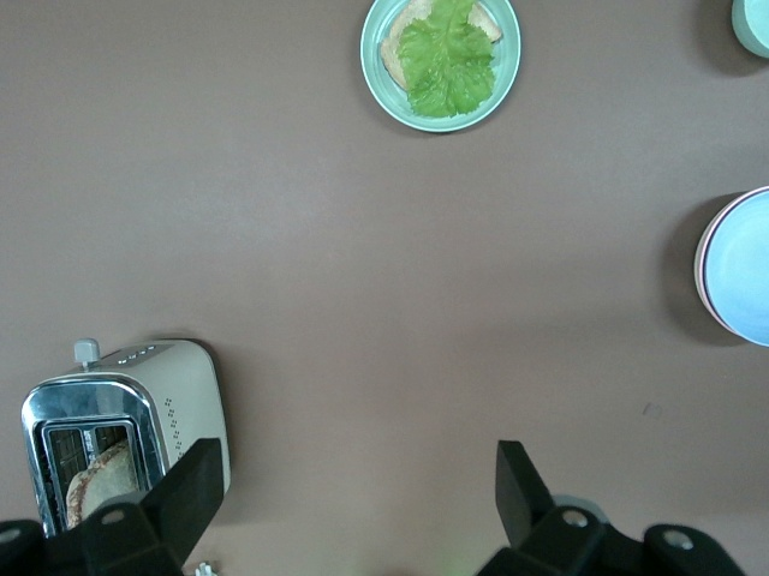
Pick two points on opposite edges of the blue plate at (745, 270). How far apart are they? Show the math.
True size ≈ 16.7 cm
Edges: (735, 199), (735, 333)
Apparent size = 333 - 199 = 134 px
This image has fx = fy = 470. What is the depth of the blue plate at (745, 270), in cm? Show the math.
Distance = focal length × true size / apparent size = 470 × 16.7 / 134 = 58.6 cm
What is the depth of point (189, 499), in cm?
12.6
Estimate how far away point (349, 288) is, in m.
0.640
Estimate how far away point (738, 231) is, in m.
0.595
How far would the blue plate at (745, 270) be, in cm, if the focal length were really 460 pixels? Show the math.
Distance = focal length × true size / apparent size = 460 × 16.7 / 134 = 57.3 cm
